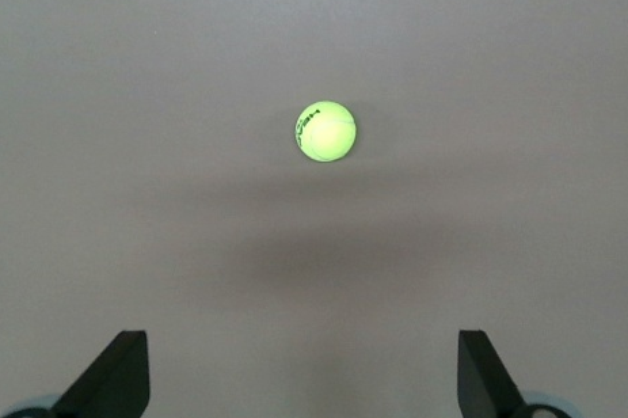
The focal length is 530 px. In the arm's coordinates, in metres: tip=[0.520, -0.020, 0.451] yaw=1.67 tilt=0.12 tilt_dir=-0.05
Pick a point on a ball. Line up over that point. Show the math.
Ball: at (326, 128)
Where the gripper would land: (334, 122)
Gap right in the picture ≈ -0.009 m
Gap up in the picture ≈ -0.005 m
Picture right, in the arm's axes = (cos(yaw), sin(yaw)) = (cos(1.67), sin(1.67)) = (-0.099, 0.995)
Picture up, in the arm's axes = (-sin(yaw), cos(yaw)) = (-0.995, -0.099)
Move = gap right * picture right + gap up * picture up = -0.009 * (-0.099, 0.995) + (-0.005) * (-0.995, -0.099) = (0.006, -0.008) m
Goal = tip + move = (0.520, -0.020) + (0.006, -0.008) = (0.526, -0.028) m
Distance to move = sqrt(0.006^2 + (-0.008)^2) = 0.010 m
Lined up to begin with (within 0.02 m)? 0.010 < 0.02, so yes
